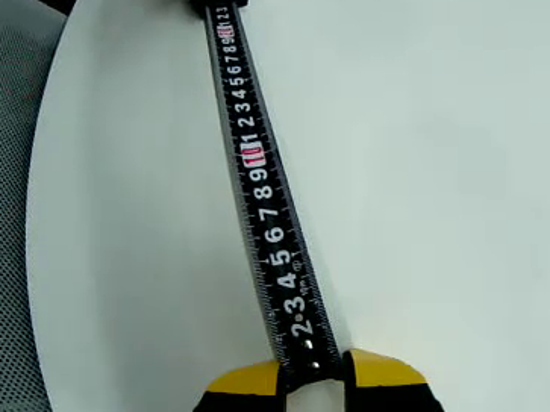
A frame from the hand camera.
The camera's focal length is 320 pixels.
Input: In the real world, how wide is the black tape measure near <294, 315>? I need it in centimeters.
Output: Around 2 centimeters across.
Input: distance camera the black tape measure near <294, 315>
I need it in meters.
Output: Looks like 0.12 meters.
